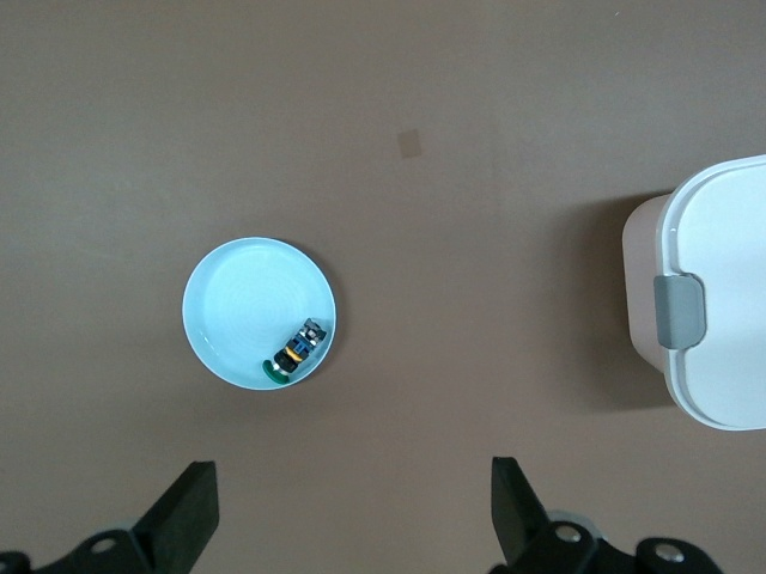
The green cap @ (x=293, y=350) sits 38.3 centimeters from the gripper's fingertips.
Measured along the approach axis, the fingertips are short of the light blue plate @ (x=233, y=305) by 40.3 centimeters.
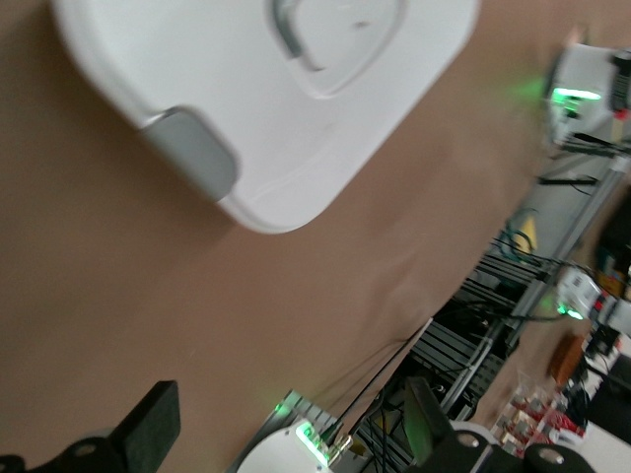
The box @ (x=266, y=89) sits 19.5 centimeters from the gripper's fingertips.
